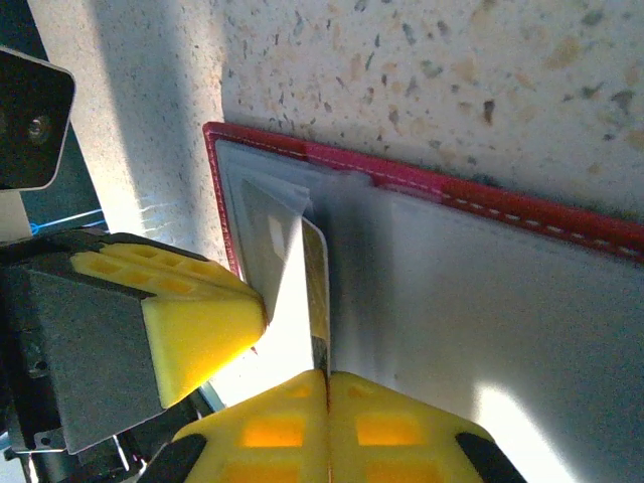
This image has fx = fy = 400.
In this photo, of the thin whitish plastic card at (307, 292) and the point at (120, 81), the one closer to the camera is the thin whitish plastic card at (307, 292).
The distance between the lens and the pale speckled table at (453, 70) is 6.4 cm.
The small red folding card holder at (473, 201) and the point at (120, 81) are 23.6 cm apart.
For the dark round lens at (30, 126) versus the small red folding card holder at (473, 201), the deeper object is the dark round lens.
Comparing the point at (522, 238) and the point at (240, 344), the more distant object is the point at (240, 344).
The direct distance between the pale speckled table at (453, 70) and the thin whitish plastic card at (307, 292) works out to 6.7 cm.
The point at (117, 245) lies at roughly 14.7 cm from the camera.
